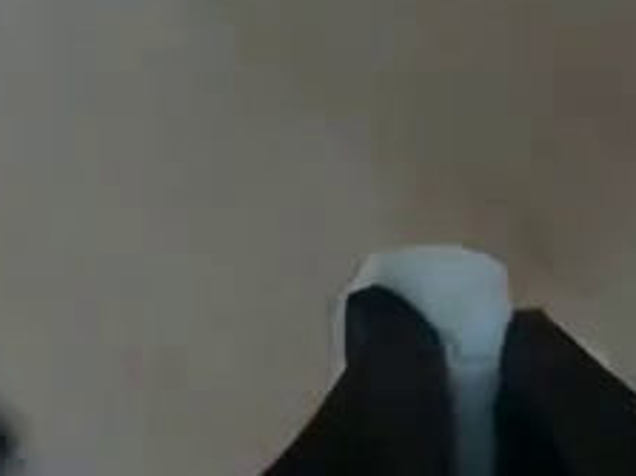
Pixel (260, 24) lies at a distance from the whitish bulb seen at (429, 295) of about 4.3cm.
From pixel (198, 332) to pixel (423, 152) it is 4.7cm.
Looking at the whitish bulb seen at (429, 295) and pixel (614, 312), the one further back is pixel (614, 312).
Looking through the camera, pixel (514, 58) is about 11.3cm away.
